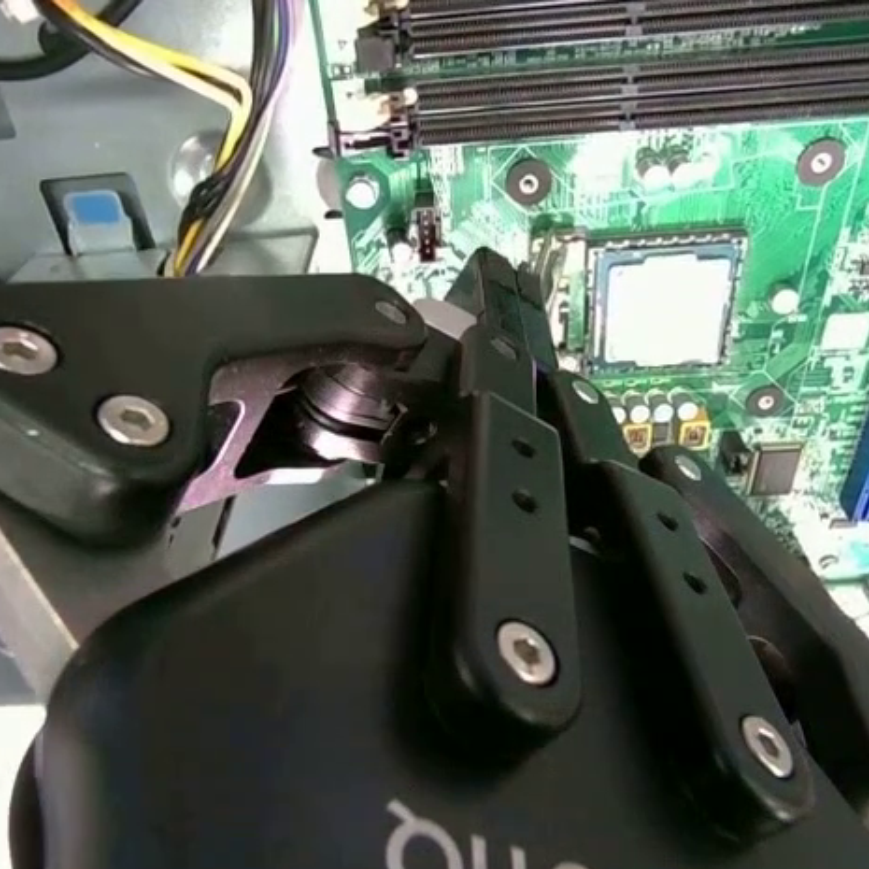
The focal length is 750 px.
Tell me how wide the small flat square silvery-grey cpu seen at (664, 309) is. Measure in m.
0.037 m
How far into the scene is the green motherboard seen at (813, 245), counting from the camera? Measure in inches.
8.0 in
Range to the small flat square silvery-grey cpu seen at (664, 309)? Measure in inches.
8.3 in
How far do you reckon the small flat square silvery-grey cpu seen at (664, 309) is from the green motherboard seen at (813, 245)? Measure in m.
0.044 m
